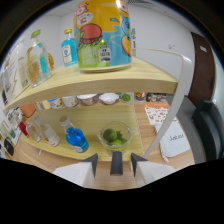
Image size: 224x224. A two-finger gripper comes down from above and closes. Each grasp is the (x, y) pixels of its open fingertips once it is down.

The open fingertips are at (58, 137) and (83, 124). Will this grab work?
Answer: Yes

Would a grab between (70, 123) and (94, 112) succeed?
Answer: No

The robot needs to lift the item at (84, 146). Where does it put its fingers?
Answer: [[57, 140], [83, 121]]

